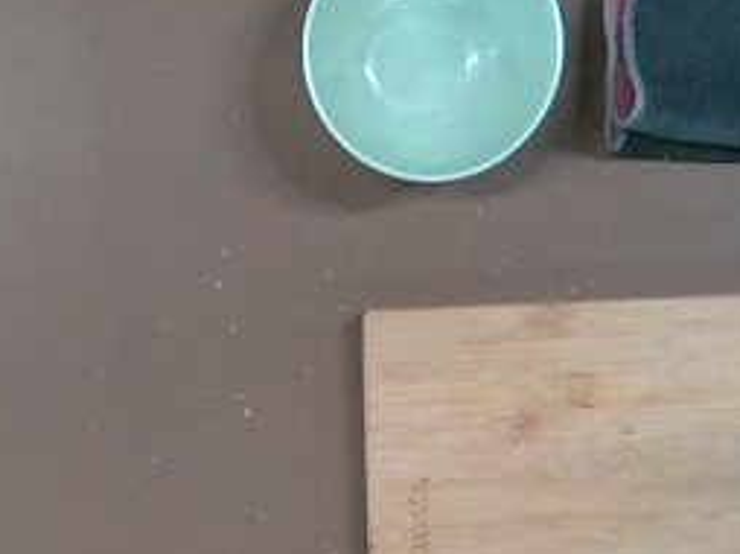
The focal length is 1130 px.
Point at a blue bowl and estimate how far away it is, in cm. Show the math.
Position in the image: (435, 18)
Edges: (304, 48), (563, 48)
Size in the image = 563 - 304 = 259 px
Actual size ~ 11.9 cm
Depth = focal length * actual size / size in the image = 1130 * 11.9 / 259 = 51.9 cm
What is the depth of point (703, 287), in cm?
58.2
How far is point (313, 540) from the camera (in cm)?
60.5
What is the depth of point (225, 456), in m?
0.60
